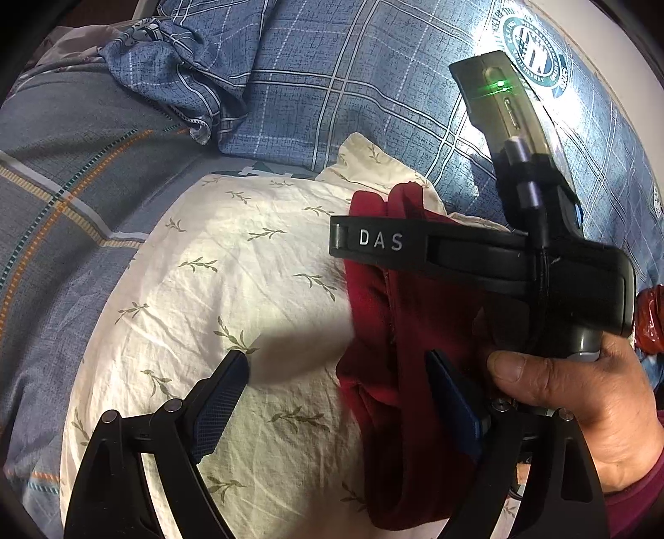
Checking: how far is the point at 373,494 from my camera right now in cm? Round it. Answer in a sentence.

Looking through the camera, the point at 373,494 is about 8 cm away.

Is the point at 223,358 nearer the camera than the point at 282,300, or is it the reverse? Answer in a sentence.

Comparing the point at 223,358 with the point at 282,300, the nearer to the camera is the point at 223,358.

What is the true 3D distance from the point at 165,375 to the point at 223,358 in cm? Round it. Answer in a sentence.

The distance separating the point at 165,375 and the point at 223,358 is roughly 3 cm.

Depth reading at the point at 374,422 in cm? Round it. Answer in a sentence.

From the look of it, the point at 374,422 is 10 cm from the camera.

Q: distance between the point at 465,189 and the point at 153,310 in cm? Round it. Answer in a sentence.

The straight-line distance between the point at 465,189 and the point at 153,310 is 30 cm.

